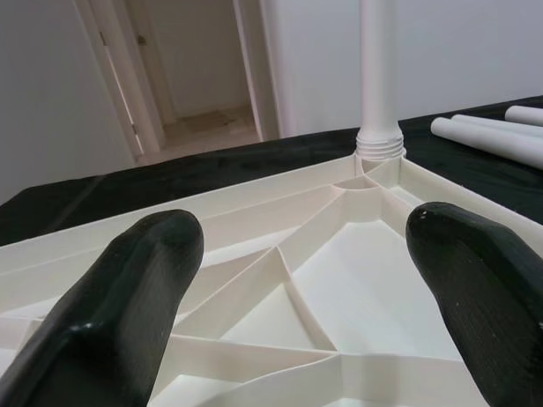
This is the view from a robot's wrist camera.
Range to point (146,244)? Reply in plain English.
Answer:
The distance from the camera to point (146,244) is 7 centimeters.
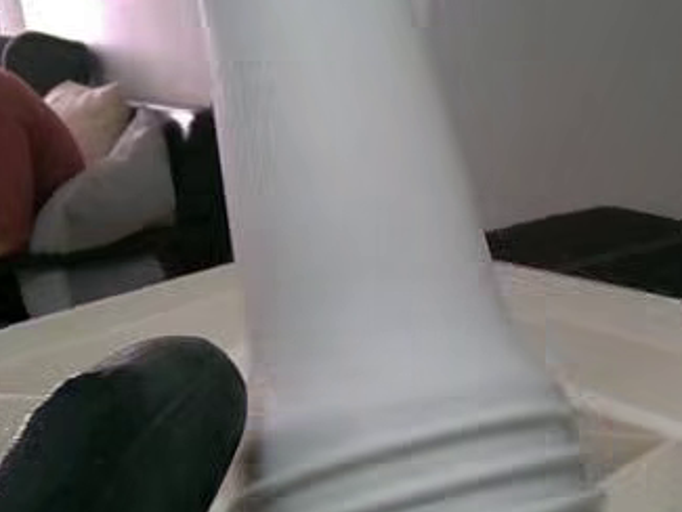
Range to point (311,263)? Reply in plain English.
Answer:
The distance from the camera to point (311,263) is 10 centimeters.
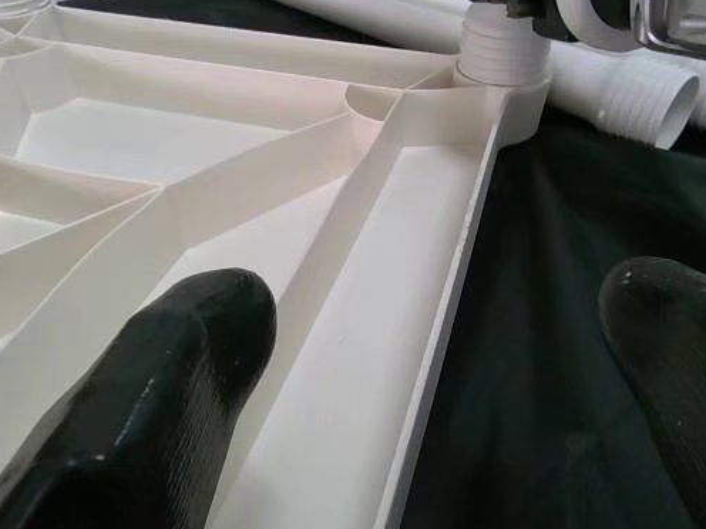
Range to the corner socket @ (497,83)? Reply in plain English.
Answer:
The distance from the camera to the corner socket @ (497,83) is 29 centimeters.
